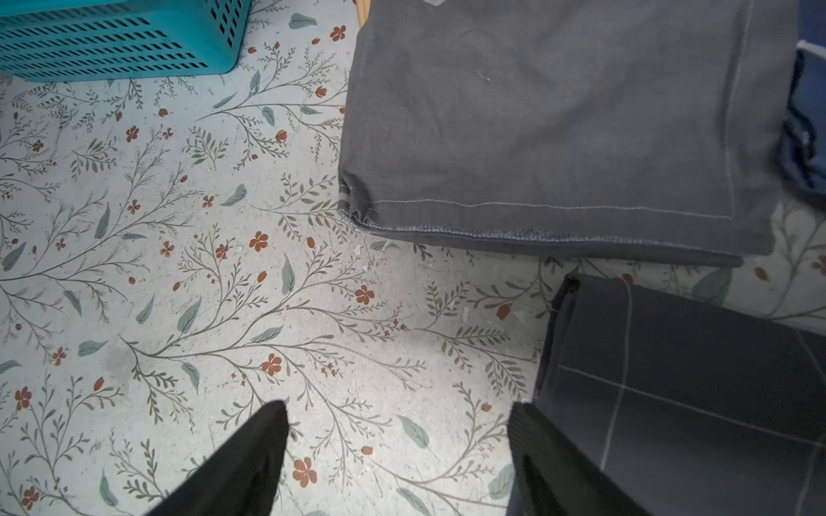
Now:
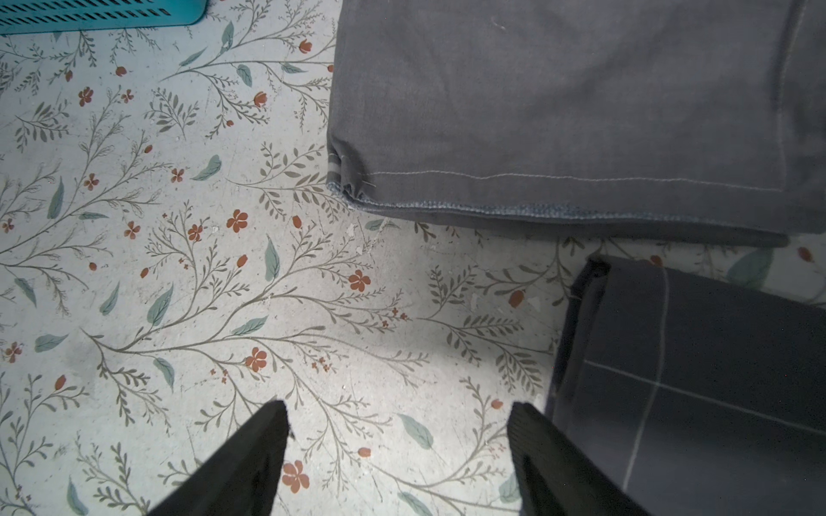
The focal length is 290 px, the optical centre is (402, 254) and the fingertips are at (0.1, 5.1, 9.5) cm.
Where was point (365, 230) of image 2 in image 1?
[370, 250]
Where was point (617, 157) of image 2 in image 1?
[587, 188]
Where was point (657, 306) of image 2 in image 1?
[622, 318]
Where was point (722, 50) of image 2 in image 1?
[675, 98]
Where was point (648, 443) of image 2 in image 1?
[617, 440]
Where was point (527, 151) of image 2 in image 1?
[510, 183]
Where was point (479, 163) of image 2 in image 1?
[468, 193]
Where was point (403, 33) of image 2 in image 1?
[404, 84]
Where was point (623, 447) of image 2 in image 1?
[596, 444]
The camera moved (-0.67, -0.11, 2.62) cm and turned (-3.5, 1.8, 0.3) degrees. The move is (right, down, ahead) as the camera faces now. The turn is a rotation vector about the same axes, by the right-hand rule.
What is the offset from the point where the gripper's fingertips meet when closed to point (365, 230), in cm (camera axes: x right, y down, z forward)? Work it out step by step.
In image 1: (370, 250)
Lens distortion: small
Without the rotation = (370, 250) rotated by (3.5, -1.8, -0.3) degrees = (361, 232)
Parallax in x = 361 - 365 = -4 px, too small to triangulate
Depth ≈ 20.5 cm
Right of the camera = (x - centre x) * depth / focal length = (365 - 402) * 20.5 / 290 = -2.6 cm
Down from the camera = (y - centre y) * depth / focal length = (230 - 254) * 20.5 / 290 = -1.7 cm
From the fingertips = (right, down, depth) - fingertips = (-2.6, -1.7, 20.5) - (0.1, 5.1, 9.5) = (-2.7, -6.8, 11.0) cm
If I closed now, would that point be between the fingertips? no
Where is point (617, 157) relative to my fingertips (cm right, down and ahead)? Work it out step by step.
In image 1: (587, 188)
Lens distortion: small
Without the rotation = (587, 188) rotated by (3.5, -1.8, -0.3) degrees = (577, 170)
Parallax in x = 577 - 617 = -40 px
Pixels from centre = 577 - 402 = 175 px
Depth = (focal length * move right - pixels from centre * move ahead) / parallax = (290 * (-0.67) - 175 * 2.62) / (-40) = (-194.3 - 458.5) / (-40) = -652.8 / (-40) = 16.3 cm
Right of the camera ≈ 12.2 cm
Down from the camera ≈ -5.1 cm
From the fingertips = (right, down, depth) - fingertips = (12.2, -5.1, 16.3) - (0.1, 5.1, 9.5) = (12.1, -10.2, 6.8) cm
If I closed now, would that point be between the fingertips? no
